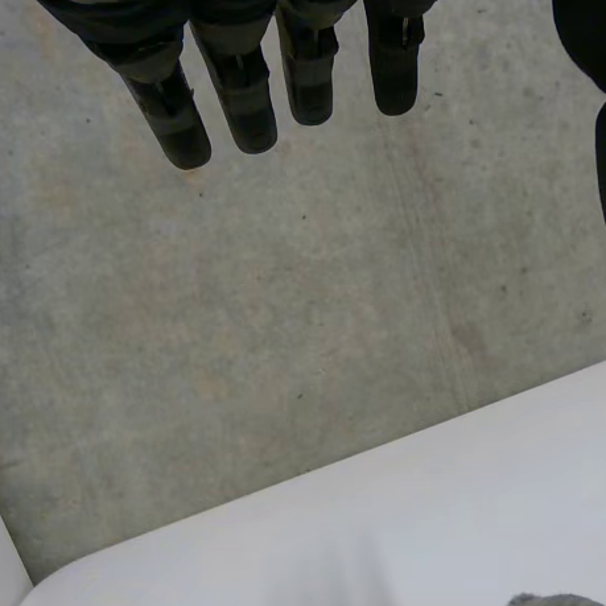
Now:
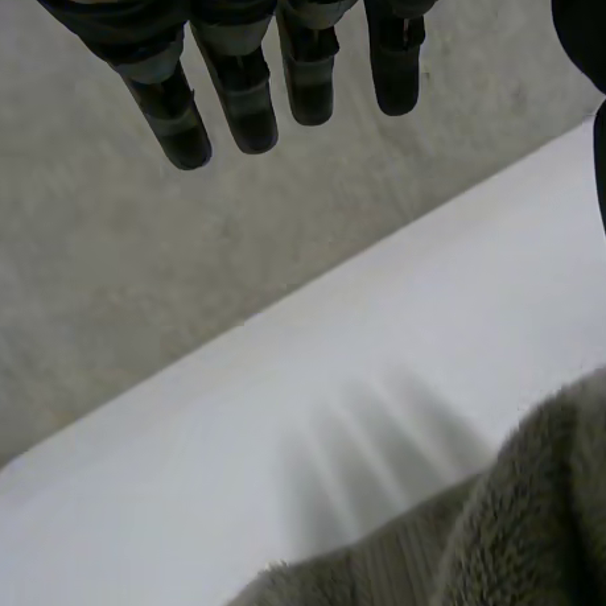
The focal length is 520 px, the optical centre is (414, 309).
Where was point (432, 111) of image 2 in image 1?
[502, 319]
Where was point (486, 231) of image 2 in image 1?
[531, 456]
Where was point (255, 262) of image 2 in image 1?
[319, 426]
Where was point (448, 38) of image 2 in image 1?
[528, 262]
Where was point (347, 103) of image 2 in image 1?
[429, 304]
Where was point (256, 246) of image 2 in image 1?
[323, 413]
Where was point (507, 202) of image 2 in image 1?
[556, 424]
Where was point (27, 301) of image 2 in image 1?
[123, 428]
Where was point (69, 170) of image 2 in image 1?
[189, 328]
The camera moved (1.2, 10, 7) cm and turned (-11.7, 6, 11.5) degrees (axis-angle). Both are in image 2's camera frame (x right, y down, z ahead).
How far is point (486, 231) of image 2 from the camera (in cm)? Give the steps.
Match in image 1: (531, 456)
Lens distortion: small
Corrected for the turn = (531, 456) rotated by (11.7, -6, -11.5) degrees = (487, 326)
Parallax in y = 326 - 231 = 95 px
Pixels from centre = 326 - 309 = 17 px
Depth = (focal length * move down - pixels from centre * move ahead) / parallax = (520 * 10 - 17 * 7) / 95 = (5200 - 119) / 95 = 5081 / 95 = 53.5 cm
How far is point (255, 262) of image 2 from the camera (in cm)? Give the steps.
Match in image 1: (319, 426)
Lens distortion: small
Corrected for the turn = (319, 426) rotated by (11.7, -6, -11.5) degrees = (280, 342)
Parallax in y = 342 - 262 = 80 px
Pixels from centre = 342 - 309 = 33 px
Depth = (focal length * move down - pixels from centre * move ahead) / parallax = (520 * 10 - 33 * 7) / 80 = (5200 - 231) / 80 = 4969 / 80 = 62.1 cm
